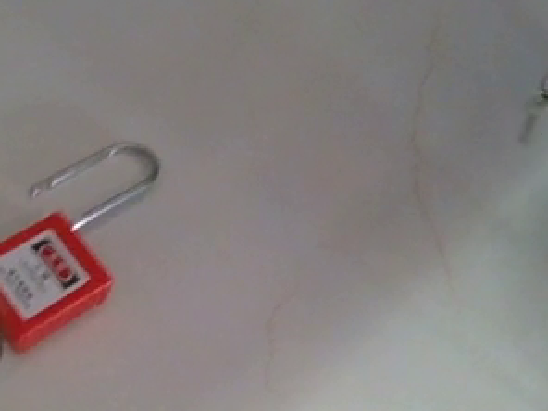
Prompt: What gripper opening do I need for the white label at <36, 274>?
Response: 3.0 cm.

